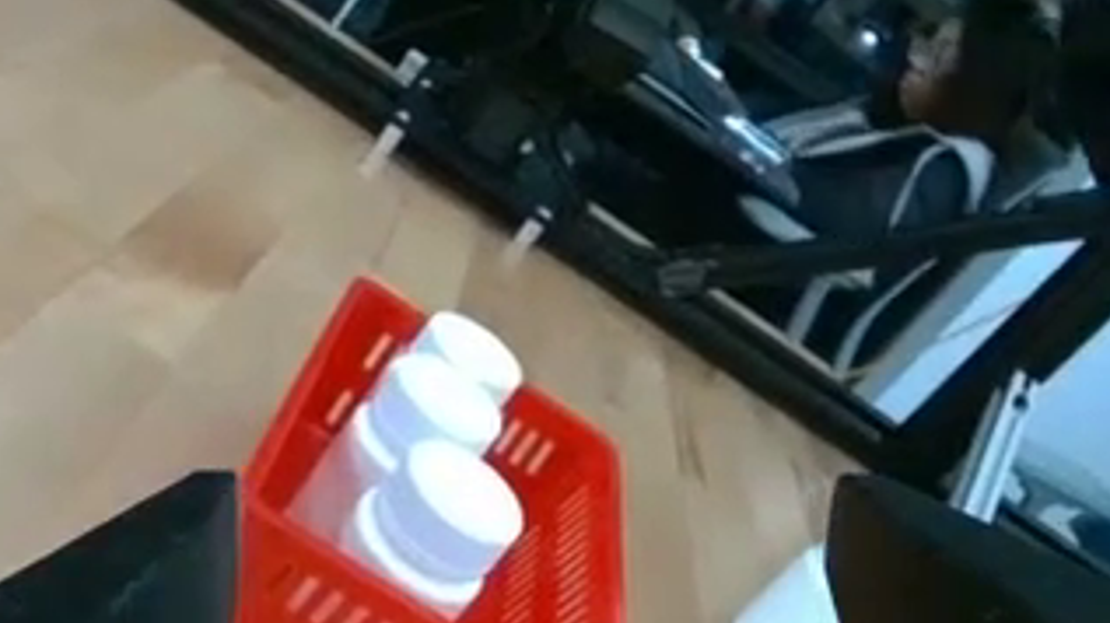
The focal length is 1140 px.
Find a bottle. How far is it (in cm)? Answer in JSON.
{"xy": [432, 537], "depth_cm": 29.6}
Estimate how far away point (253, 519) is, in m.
0.278
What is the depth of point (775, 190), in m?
1.123
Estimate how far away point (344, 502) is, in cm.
32.5
